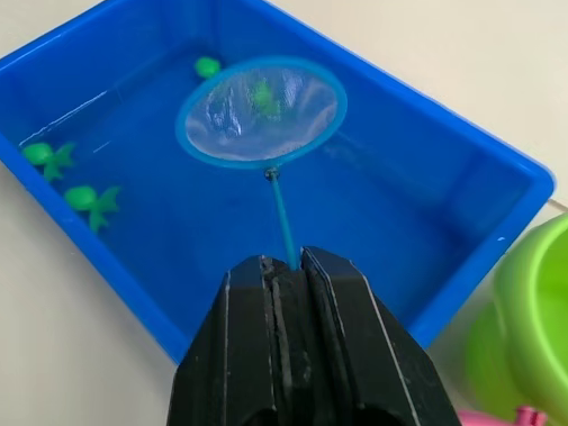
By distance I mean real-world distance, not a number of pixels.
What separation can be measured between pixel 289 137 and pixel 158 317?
0.329 feet

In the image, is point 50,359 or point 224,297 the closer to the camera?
point 224,297

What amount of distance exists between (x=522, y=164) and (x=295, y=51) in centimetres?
14.1

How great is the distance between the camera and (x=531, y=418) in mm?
155

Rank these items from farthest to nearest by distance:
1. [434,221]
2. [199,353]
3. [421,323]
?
[434,221] > [421,323] > [199,353]

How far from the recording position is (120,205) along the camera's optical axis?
275mm

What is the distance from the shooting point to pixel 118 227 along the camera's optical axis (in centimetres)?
26.9

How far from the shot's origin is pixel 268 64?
21.7 centimetres

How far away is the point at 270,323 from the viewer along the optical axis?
0.214 feet

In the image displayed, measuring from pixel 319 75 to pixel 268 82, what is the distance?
0.083 ft

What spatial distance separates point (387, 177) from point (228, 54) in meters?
0.150

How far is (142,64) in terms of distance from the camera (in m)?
0.324

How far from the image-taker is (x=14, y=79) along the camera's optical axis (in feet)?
0.860

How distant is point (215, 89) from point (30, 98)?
5.68 inches

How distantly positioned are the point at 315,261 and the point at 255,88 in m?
0.154

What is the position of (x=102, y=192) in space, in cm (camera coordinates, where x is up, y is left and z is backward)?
(1.3, 11.9, -28.3)

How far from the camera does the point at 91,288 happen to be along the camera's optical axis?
0.255 meters

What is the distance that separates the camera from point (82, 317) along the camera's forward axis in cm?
24.7

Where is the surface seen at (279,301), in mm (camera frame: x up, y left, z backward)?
(-15, 1, -72)

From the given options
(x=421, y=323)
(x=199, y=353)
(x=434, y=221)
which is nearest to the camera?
(x=199, y=353)

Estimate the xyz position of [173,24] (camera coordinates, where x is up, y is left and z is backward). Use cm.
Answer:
(13.8, 8.1, -32.1)

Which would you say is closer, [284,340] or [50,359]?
[284,340]

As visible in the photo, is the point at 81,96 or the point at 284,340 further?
the point at 81,96
